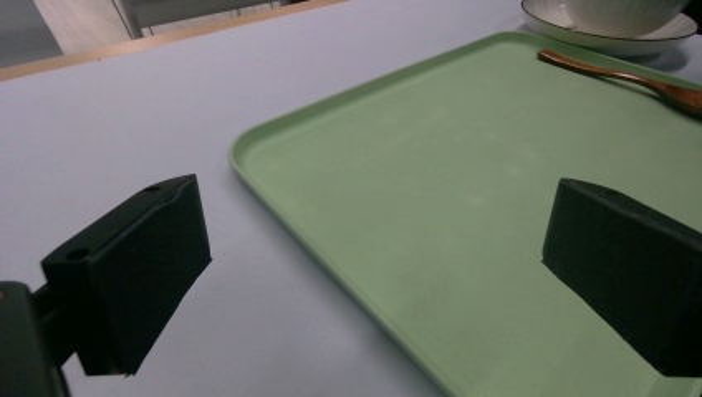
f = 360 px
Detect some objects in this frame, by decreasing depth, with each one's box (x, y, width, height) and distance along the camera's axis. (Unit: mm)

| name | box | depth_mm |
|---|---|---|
| white plate | [522, 0, 175, 56] | 435 |
| brown wooden spoon | [538, 50, 164, 66] | 357 |
| green tray | [230, 33, 472, 364] | 230 |

